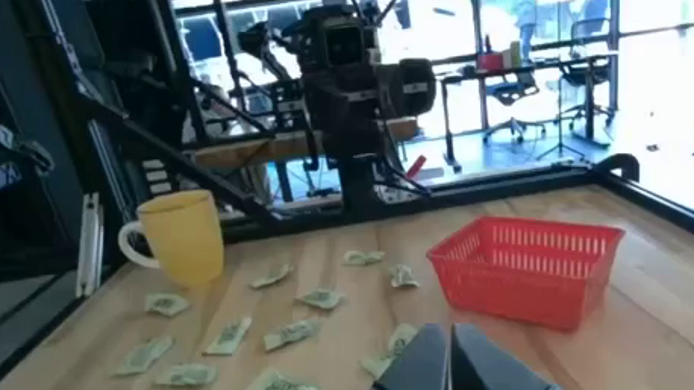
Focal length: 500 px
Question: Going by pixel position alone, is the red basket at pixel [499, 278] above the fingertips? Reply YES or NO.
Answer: YES

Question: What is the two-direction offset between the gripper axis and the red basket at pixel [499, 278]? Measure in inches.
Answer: right 2.5 inches, then down 3.9 inches

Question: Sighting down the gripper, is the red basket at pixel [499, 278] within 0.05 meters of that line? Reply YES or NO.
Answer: NO

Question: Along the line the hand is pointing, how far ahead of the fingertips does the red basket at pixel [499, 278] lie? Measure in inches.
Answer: 11.4 inches

